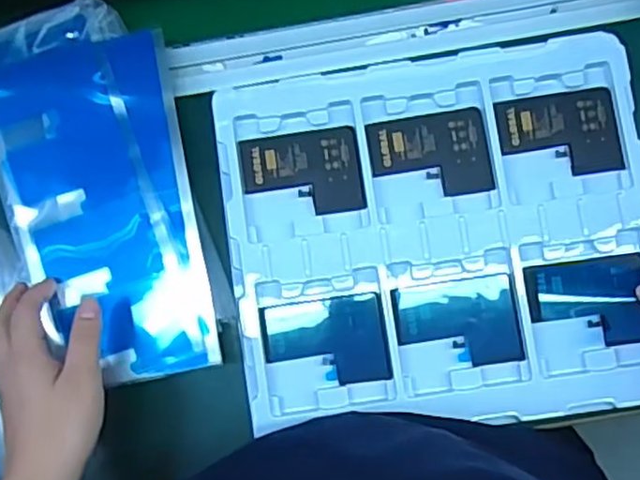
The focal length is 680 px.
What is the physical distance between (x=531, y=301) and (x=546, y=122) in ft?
0.452

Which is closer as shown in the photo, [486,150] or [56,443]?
[56,443]

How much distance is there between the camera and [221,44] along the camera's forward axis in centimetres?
55.1

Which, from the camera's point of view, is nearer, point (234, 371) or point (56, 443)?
point (56, 443)

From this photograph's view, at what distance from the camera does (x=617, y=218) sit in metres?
0.509

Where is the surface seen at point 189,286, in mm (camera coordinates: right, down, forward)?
(-94, 34, 494)

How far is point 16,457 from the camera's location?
410 millimetres

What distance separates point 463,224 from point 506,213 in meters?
0.033

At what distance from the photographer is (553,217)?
0.513 m

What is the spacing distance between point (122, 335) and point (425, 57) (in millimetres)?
312

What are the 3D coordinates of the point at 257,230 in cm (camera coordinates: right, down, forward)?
(-4.8, -0.8, 52.1)

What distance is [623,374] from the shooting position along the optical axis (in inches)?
19.66

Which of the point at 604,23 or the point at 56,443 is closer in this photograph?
the point at 56,443

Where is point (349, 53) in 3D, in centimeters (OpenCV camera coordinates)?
(2.3, -14.9, 54.5)

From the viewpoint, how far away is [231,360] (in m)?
0.512

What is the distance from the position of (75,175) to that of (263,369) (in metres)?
0.201

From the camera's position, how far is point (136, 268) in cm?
50.2

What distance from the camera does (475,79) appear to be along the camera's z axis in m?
0.524

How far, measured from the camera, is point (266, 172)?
1.727 ft

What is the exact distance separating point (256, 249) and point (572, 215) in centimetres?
24.0

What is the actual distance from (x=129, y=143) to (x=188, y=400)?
0.196m
